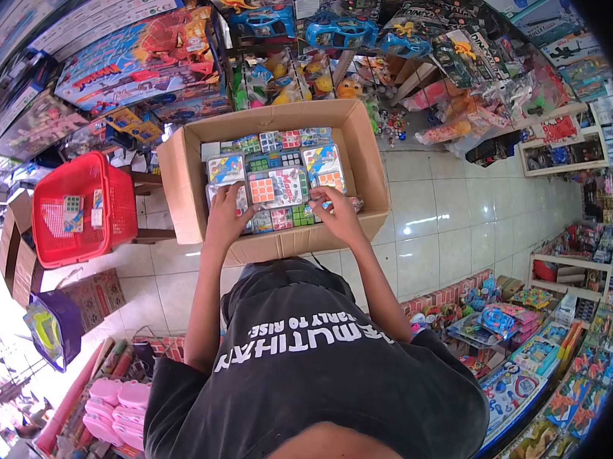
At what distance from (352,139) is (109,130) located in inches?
32.88

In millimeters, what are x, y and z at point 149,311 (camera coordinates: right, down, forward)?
(-1060, 562, 1275)

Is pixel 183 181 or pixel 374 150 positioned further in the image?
pixel 374 150

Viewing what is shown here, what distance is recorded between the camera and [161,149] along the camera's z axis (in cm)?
52.6

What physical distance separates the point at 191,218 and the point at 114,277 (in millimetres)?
1270

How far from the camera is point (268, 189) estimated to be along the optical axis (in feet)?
1.790

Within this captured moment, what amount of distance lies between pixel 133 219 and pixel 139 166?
685 mm

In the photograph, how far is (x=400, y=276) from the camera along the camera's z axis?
1523 mm

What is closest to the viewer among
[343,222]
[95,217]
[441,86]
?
[343,222]

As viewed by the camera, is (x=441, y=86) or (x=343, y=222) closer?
(x=343, y=222)

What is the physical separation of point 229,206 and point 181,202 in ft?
0.624

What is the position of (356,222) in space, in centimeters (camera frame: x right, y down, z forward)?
(9.9, -1.3, 46.0)

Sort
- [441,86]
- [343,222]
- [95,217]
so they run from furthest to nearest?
1. [441,86]
2. [95,217]
3. [343,222]

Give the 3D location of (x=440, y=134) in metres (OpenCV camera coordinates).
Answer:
(0.706, -0.488, 1.015)

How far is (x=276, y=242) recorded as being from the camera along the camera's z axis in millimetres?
552

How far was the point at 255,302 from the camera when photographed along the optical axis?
1.250ft

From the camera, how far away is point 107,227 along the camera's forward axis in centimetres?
43.0

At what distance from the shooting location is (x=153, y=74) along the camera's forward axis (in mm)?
357

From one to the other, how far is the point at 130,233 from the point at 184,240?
26.2 cm

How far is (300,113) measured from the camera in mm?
570

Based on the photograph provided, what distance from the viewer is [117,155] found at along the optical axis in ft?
3.308

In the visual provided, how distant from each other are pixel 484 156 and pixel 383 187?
1309 mm

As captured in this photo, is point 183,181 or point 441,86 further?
point 441,86
